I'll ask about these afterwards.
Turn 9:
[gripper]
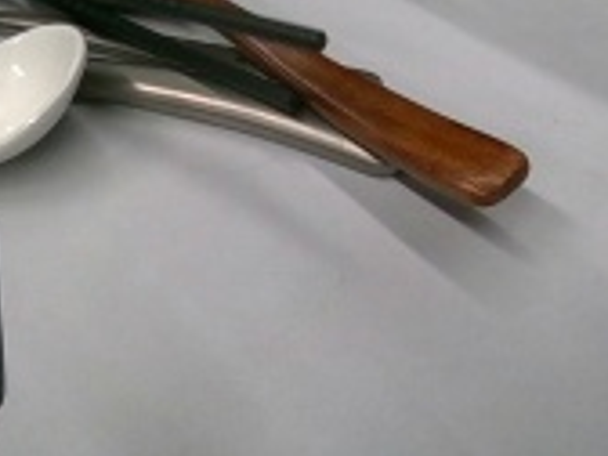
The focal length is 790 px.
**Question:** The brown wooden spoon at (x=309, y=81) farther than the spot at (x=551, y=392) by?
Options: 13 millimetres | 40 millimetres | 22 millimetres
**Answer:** 40 millimetres

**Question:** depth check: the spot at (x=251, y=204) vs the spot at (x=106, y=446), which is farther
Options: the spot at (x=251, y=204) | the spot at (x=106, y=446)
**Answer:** the spot at (x=251, y=204)

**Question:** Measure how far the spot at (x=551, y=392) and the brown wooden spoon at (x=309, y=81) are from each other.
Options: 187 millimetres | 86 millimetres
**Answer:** 86 millimetres

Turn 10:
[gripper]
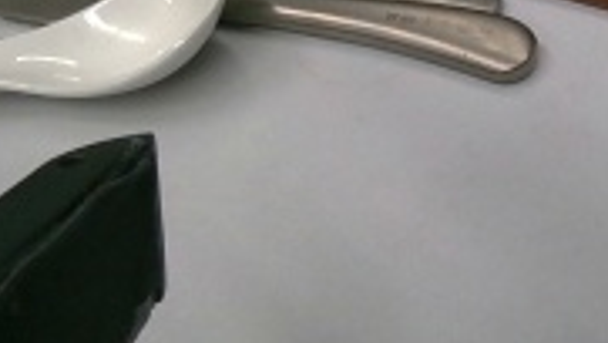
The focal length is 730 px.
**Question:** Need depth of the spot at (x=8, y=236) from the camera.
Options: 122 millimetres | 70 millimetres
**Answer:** 70 millimetres

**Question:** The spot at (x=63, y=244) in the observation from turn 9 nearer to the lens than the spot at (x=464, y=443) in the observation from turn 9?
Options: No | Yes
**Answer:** No

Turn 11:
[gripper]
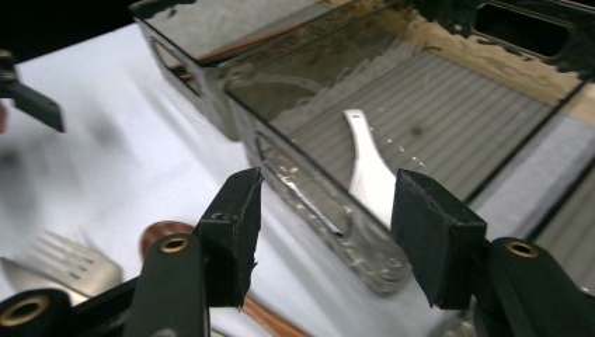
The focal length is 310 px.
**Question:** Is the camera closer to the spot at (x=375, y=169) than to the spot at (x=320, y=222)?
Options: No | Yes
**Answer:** No

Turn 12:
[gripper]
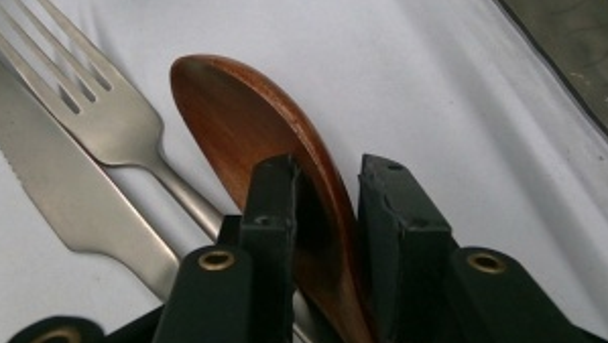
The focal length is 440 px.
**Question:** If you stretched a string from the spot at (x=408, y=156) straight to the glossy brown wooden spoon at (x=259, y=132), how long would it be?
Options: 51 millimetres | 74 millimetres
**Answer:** 51 millimetres

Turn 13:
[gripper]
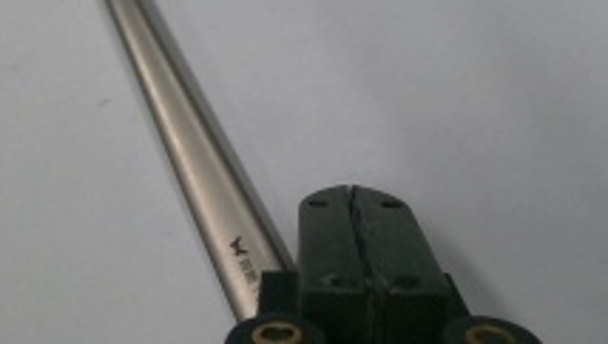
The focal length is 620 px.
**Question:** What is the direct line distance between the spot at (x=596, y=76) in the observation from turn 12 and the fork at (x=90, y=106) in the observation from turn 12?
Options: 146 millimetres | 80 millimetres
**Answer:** 146 millimetres

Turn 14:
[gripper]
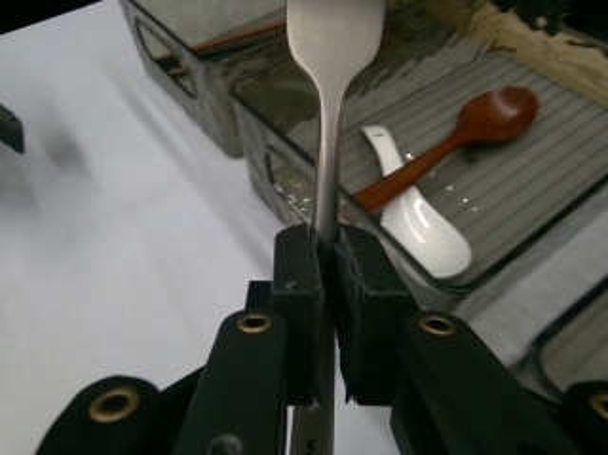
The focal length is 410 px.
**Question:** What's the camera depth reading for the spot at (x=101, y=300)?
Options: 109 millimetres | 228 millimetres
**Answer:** 228 millimetres

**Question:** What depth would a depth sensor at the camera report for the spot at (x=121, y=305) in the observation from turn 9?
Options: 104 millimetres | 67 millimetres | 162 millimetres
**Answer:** 162 millimetres

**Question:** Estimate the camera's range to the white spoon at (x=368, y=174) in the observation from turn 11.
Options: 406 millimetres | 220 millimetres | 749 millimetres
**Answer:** 220 millimetres

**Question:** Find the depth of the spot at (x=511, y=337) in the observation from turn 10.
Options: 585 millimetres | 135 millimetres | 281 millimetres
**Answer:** 135 millimetres

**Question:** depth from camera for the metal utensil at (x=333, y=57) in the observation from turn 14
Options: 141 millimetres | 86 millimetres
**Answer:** 86 millimetres

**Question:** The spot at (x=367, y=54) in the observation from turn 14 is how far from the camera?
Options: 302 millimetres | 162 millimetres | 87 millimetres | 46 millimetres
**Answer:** 87 millimetres

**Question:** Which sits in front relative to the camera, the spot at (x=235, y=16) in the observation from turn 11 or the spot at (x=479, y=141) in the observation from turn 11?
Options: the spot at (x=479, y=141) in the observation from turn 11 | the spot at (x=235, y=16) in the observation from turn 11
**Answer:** the spot at (x=479, y=141) in the observation from turn 11

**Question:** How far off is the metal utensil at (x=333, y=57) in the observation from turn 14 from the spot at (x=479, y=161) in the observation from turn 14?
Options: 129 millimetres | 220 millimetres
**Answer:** 220 millimetres

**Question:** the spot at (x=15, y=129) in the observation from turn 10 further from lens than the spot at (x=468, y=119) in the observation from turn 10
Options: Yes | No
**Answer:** Yes

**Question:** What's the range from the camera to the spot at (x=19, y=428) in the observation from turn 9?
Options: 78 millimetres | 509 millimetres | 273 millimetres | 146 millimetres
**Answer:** 146 millimetres

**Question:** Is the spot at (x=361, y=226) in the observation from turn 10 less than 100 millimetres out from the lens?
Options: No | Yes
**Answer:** No

